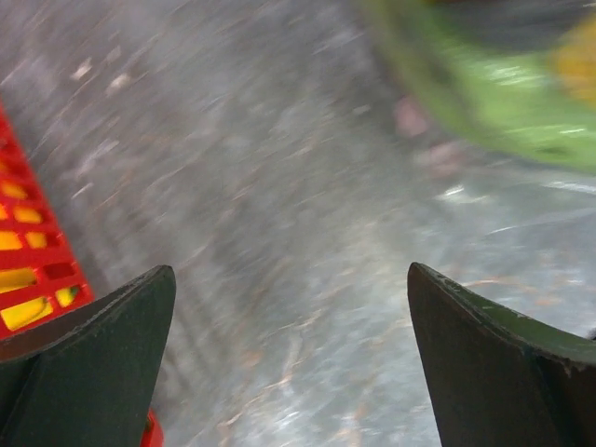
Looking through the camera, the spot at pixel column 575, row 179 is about 0.285m away.
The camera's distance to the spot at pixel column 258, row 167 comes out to 0.264m.
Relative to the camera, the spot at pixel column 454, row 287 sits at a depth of 0.117m.
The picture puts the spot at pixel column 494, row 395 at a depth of 0.085m.
